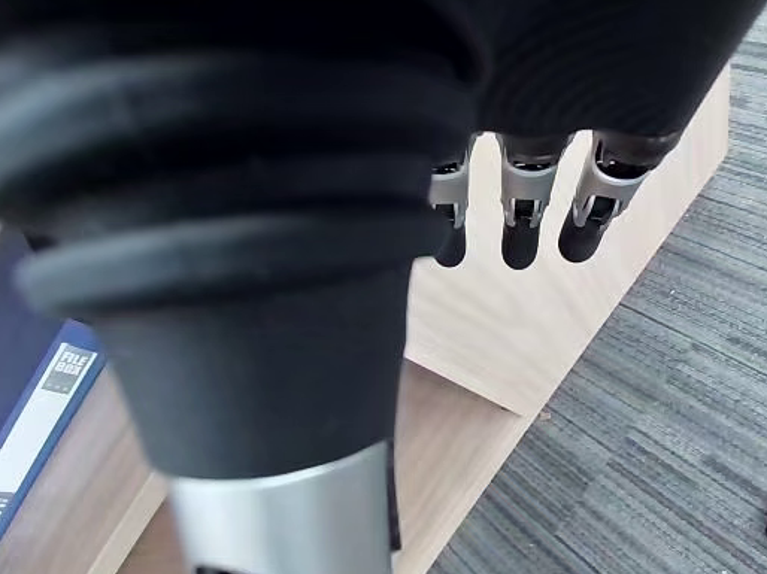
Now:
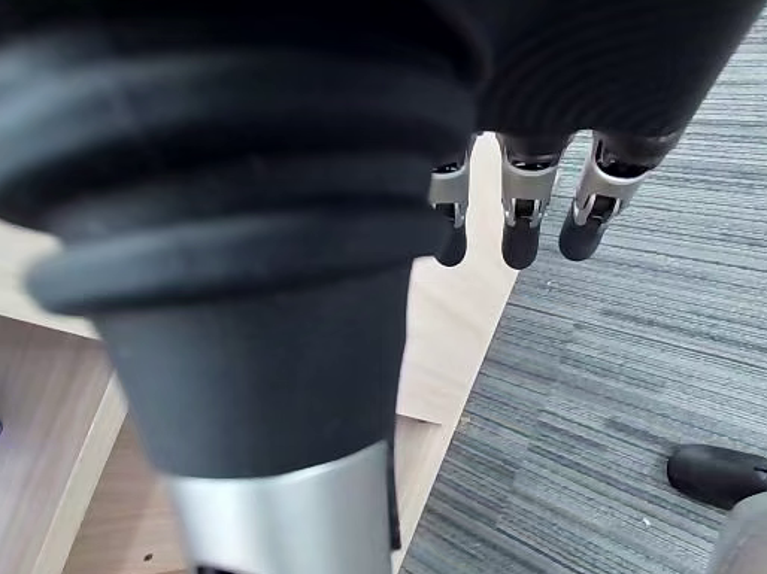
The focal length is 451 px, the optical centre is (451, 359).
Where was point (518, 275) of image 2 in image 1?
[639, 276]
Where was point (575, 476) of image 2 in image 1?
[654, 506]
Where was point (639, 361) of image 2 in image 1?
[759, 402]
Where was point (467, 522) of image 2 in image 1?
[524, 520]
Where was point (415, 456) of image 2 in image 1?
[488, 444]
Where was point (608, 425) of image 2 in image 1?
[705, 462]
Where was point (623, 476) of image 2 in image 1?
[709, 520]
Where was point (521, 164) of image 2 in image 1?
on the gripper
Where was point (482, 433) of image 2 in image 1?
[561, 434]
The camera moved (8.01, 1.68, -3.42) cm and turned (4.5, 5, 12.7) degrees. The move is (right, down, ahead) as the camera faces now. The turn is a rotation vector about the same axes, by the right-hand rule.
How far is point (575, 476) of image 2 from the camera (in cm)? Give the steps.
In image 1: (654, 506)
Lens distortion: small
With the camera's turn undone = (654, 506) rotated by (-4.5, -5, -12.7) degrees = (643, 496)
Parallax in x = 643 - 575 = 68 px
Pixels from centre = 643 - 451 = 192 px
Depth = (focal length * move right - pixels from centre * move ahead) / parallax = (451 * 8.01 - 192 * (-3.42)) / 68 = (3612.51 - (-656.64)) / 68 = 4269.15 / 68 = 62.8 cm
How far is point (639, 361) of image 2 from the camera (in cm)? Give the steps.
In image 1: (759, 402)
Lens distortion: small
With the camera's turn undone = (759, 402) rotated by (-4.5, -5, -12.7) degrees = (711, 373)
Parallax in x = 711 - 639 = 72 px
Pixels from centre = 711 - 451 = 260 px
Depth = (focal length * move right - pixels from centre * move ahead) / parallax = (451 * 8.01 - 260 * (-3.42)) / 72 = (3612.51 - (-889.2)) / 72 = 4501.71 / 72 = 62.5 cm
